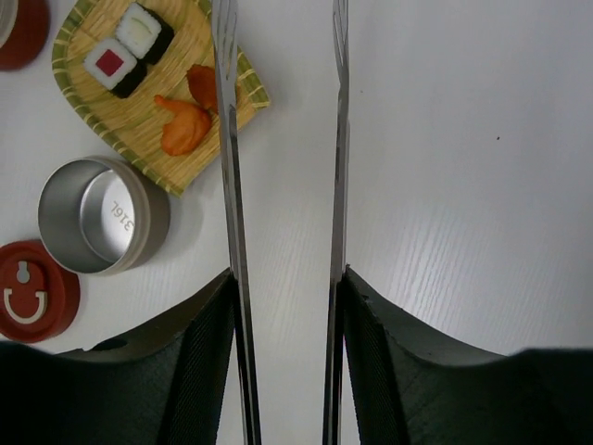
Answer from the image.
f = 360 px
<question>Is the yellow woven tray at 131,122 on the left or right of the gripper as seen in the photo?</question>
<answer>left</answer>
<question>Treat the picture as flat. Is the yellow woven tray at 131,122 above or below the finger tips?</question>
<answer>above</answer>
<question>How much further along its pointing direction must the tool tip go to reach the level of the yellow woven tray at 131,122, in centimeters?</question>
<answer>23.2 centimeters</answer>
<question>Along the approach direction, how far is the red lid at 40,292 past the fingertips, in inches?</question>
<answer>4.7 inches</answer>
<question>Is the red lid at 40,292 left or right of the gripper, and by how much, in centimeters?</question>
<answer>left 27.8 centimeters</answer>
